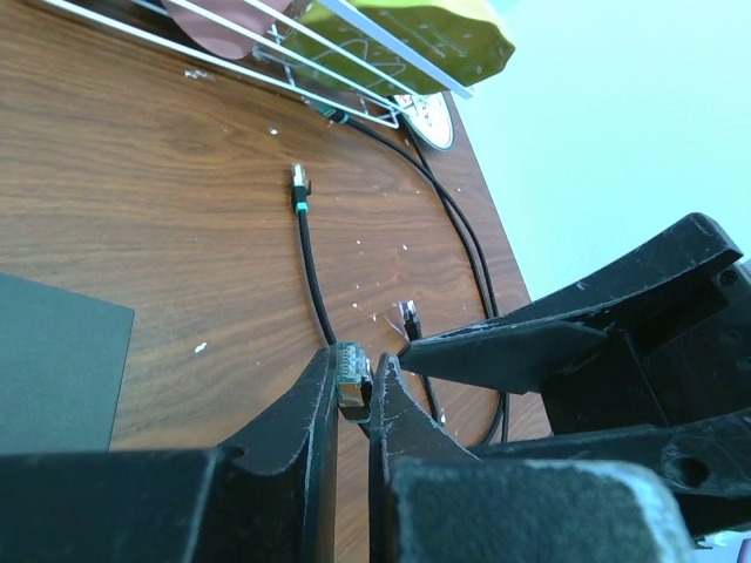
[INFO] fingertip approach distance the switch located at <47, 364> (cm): 1.5
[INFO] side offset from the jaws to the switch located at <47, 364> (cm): 12.2 to the left
